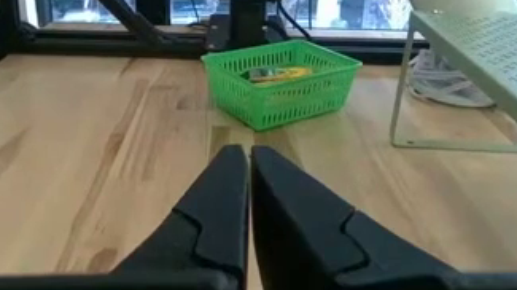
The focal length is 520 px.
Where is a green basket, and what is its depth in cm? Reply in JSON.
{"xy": [266, 105], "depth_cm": 53.3}
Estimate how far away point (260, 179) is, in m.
0.09
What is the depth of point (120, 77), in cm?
69.6
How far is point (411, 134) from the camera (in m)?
0.54
